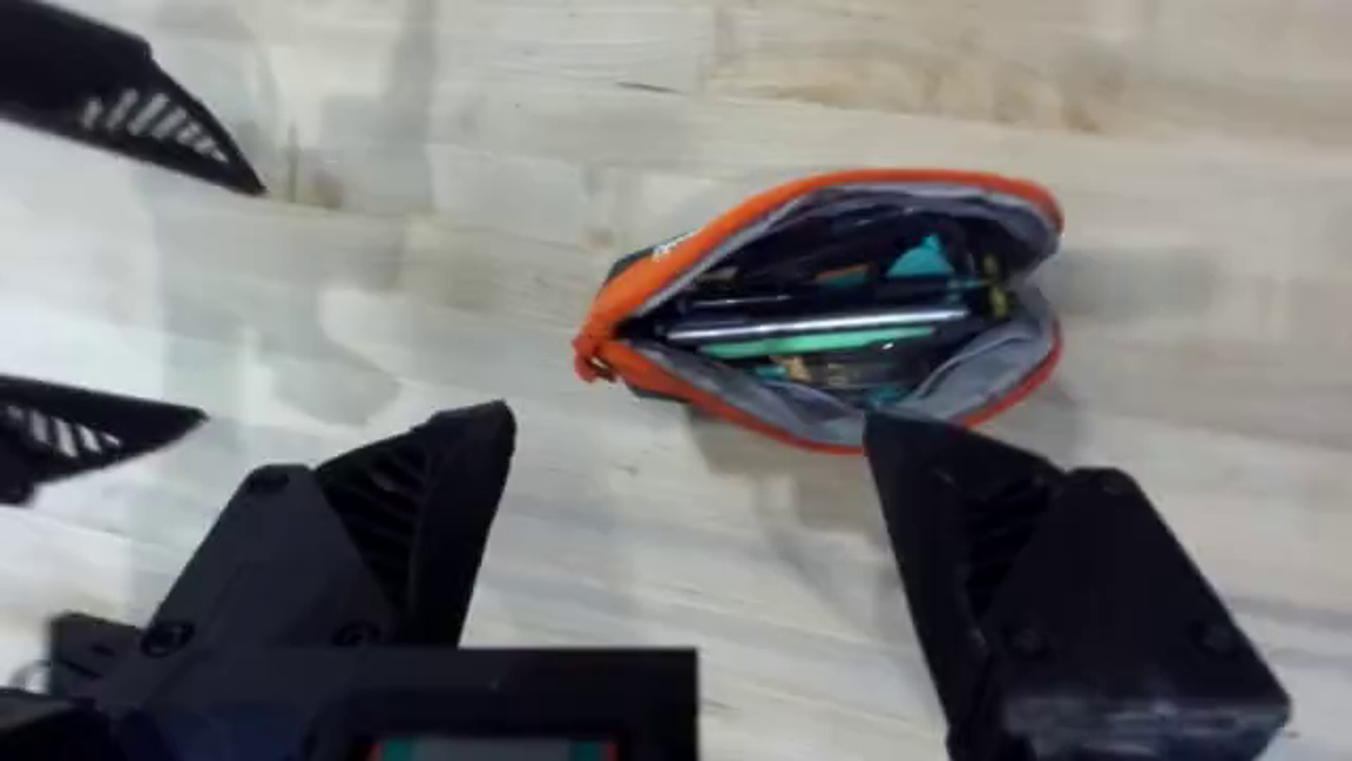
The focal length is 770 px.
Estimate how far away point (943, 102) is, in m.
0.393
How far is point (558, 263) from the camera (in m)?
0.437
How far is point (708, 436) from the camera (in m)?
0.428
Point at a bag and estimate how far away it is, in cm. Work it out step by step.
Location: (636, 299)
Edges: (585, 315), (1050, 307)
Size in the image = sqrt((1050 - 585)**2 + (315 - 307)**2) = 465 px
Physical size ~ 21.6 cm
Depth = focal length * physical size / size in the image = 770 * 21.6 / 465 = 35.8 cm
